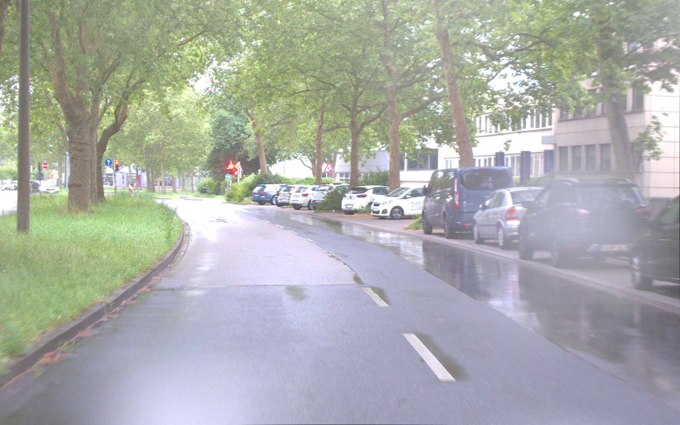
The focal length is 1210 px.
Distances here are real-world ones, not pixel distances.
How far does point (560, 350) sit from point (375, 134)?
6856 cm

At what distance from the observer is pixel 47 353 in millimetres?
10827

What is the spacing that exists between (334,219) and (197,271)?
40.3m

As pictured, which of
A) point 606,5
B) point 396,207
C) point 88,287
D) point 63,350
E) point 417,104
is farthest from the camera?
point 417,104

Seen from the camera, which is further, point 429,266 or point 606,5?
point 606,5

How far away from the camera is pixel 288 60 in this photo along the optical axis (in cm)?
5506

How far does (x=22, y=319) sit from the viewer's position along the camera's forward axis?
11690mm

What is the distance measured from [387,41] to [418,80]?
6.59 m

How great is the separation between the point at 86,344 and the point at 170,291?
23.1 ft

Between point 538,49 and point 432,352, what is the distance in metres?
33.5

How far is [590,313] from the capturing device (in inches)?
845

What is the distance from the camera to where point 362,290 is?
18.2m

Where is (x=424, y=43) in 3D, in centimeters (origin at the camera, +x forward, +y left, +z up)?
(5037, -360, 678)

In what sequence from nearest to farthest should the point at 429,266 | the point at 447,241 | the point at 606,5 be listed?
the point at 429,266 < the point at 606,5 < the point at 447,241

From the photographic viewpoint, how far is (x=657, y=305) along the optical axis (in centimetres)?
1555

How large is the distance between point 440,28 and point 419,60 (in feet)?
22.9

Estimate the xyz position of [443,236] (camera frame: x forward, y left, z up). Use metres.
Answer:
(36.01, -3.15, -0.82)

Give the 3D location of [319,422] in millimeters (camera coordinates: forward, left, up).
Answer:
(8073, 119, -1415)

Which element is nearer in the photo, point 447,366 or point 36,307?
point 447,366

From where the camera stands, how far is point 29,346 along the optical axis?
10396 mm

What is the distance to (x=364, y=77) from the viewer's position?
59.5 metres

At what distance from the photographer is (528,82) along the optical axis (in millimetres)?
52455

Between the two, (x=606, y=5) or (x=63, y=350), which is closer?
(x=63, y=350)
